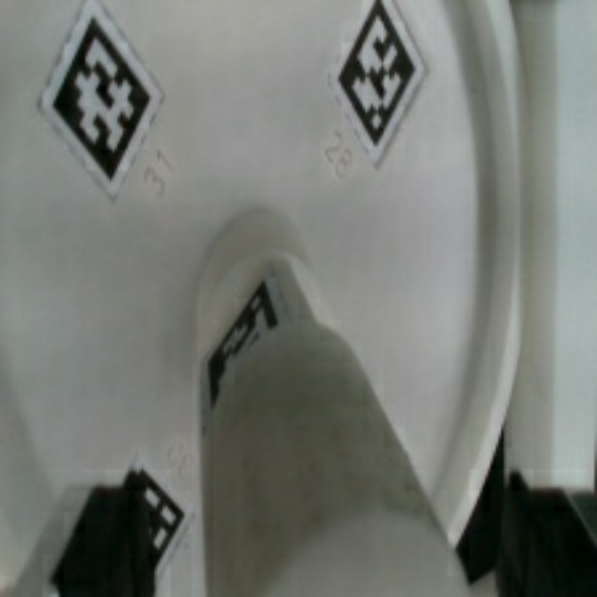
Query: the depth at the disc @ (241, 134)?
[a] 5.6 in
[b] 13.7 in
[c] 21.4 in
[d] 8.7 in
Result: a
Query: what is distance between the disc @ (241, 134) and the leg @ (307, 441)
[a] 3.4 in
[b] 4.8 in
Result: a
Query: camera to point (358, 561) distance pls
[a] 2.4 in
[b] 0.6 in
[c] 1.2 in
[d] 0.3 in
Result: a
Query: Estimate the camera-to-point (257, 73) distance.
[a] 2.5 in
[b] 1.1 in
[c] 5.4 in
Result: c
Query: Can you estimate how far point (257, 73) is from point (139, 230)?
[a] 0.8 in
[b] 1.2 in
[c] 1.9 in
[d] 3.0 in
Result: c
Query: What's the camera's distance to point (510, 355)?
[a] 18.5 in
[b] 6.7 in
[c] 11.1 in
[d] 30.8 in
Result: b
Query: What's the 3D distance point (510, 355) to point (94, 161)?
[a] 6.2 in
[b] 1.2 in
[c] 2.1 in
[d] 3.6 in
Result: a
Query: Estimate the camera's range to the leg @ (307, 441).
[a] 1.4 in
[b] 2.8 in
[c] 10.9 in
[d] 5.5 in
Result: b
